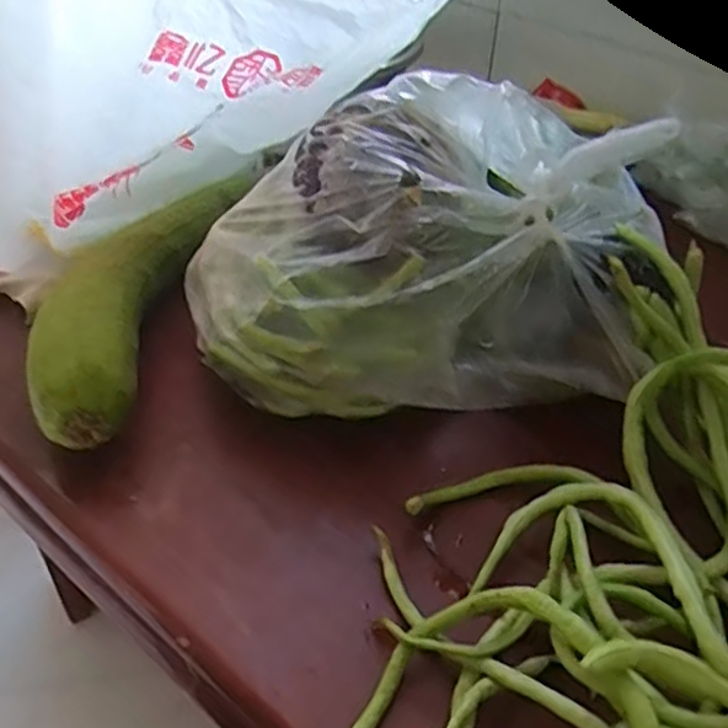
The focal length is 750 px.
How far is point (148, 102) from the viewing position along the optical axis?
44.9 centimetres

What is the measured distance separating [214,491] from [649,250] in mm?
292

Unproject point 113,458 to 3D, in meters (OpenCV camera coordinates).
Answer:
(-0.149, 0.056, 0.450)

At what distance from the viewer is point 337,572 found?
15.88 inches

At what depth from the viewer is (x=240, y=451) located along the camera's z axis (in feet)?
1.531

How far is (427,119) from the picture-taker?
1.482 feet

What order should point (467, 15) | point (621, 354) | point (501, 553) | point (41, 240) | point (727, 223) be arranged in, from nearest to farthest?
1. point (501, 553)
2. point (621, 354)
3. point (41, 240)
4. point (727, 223)
5. point (467, 15)

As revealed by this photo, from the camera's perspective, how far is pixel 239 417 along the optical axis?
19.29 inches

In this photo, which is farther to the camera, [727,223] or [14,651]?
[14,651]

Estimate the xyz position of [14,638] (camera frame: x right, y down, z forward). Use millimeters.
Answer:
(-404, 317, 870)

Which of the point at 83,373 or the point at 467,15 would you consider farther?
the point at 467,15

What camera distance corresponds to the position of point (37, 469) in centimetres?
44.4

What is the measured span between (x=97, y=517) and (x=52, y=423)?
0.058 m

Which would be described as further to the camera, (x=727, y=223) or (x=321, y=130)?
(x=727, y=223)

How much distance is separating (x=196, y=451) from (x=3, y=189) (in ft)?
0.759

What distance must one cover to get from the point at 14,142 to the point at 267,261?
0.192 metres

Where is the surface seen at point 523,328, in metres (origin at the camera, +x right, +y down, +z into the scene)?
(0.095, -0.021, 0.448)

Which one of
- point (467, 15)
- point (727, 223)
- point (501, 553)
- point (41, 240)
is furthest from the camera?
point (467, 15)

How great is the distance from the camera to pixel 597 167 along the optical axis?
447 millimetres

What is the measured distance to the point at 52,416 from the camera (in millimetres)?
419

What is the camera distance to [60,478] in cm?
44.0

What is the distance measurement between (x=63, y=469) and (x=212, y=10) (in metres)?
0.272

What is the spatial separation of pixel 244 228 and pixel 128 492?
188 millimetres
